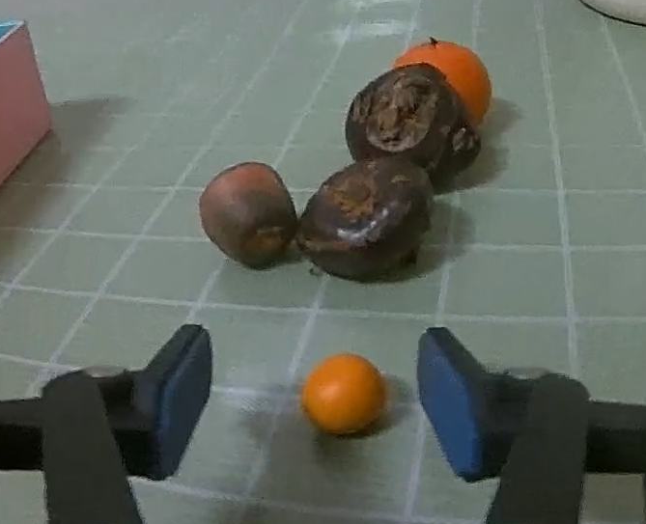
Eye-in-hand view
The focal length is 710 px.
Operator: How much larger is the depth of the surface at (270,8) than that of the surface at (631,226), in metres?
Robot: 0.235 meters
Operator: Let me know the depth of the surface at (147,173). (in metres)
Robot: 0.288 meters
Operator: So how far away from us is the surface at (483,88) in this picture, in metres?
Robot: 0.261 meters
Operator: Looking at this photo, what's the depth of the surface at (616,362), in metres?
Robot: 0.172 meters
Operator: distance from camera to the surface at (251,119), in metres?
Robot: 0.318 meters
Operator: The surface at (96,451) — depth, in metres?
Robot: 0.077 meters
